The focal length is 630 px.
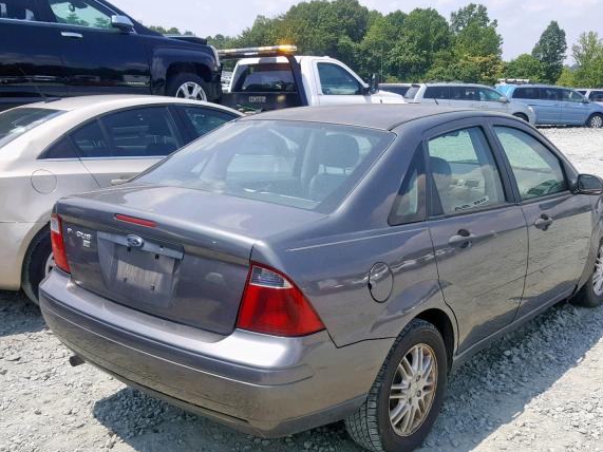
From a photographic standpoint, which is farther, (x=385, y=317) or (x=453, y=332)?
(x=453, y=332)

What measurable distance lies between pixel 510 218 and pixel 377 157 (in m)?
1.10

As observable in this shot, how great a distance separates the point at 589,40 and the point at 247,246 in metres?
67.3

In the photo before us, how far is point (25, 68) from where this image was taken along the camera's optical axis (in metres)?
6.86

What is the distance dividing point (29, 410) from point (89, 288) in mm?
896

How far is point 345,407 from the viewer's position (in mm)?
2610

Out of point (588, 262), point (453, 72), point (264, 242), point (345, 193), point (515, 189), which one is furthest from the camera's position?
point (453, 72)

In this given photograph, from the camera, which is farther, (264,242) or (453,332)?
(453,332)

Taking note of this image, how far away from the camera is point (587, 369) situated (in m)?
4.01

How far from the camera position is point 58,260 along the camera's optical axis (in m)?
3.18

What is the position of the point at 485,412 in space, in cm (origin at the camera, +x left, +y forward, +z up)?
(-102, 345, -103)

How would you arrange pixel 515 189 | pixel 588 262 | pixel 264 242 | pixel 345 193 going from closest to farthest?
1. pixel 264 242
2. pixel 345 193
3. pixel 515 189
4. pixel 588 262

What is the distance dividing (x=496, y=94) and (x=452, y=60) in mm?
57169

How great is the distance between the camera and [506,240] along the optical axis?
3.54 m

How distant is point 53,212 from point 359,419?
1842mm

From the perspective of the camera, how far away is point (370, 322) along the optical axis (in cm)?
262

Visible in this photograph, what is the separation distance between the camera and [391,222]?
9.29ft

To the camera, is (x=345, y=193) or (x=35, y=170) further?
(x=35, y=170)

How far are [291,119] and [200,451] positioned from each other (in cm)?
184

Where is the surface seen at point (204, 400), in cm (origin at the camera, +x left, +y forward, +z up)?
(38, 247, -69)

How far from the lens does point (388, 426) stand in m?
2.84

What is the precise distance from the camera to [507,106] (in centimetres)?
2173

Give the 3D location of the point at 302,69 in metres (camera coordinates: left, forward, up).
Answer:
(-0.02, 10.77, 2.69)
